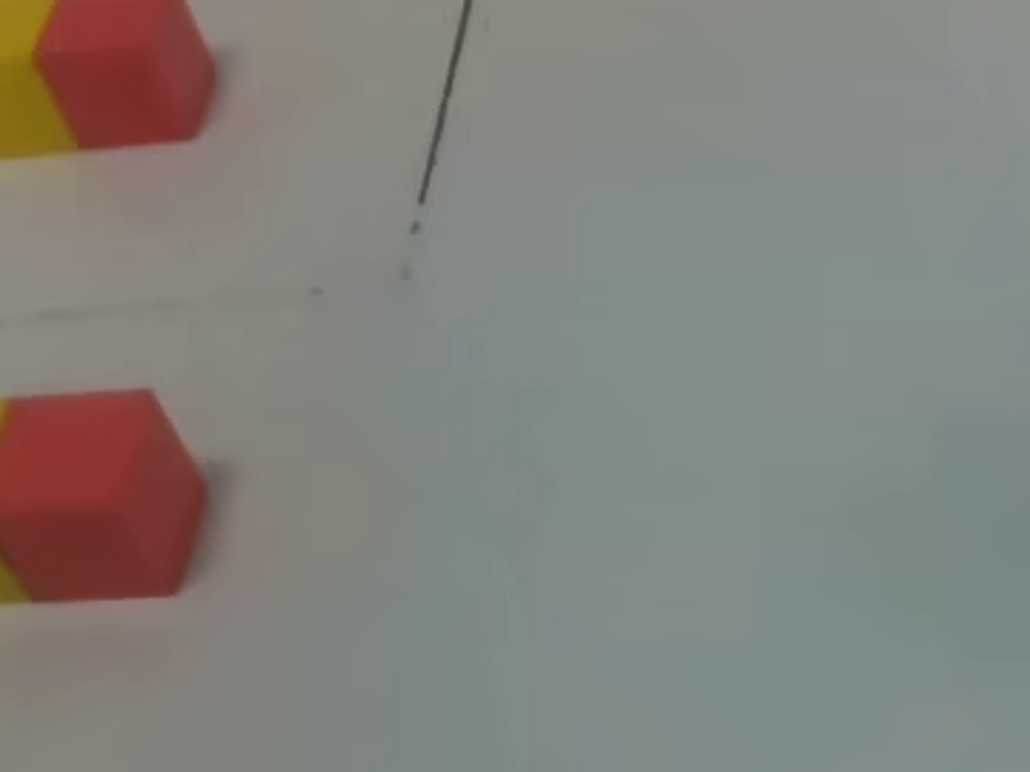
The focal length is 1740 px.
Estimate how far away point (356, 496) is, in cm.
48.6
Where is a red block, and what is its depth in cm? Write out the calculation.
Pixel: (92, 493)
Endpoints: (90, 396), (90, 599)
Size in pixels = 599 - 396 = 203 px
Physical size: about 5.3 cm
Distance from the camera = focal length * physical size / size in pixels = 1740 * 5.3 / 203 = 45.4 cm
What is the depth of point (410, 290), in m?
0.538
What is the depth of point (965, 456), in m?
0.473
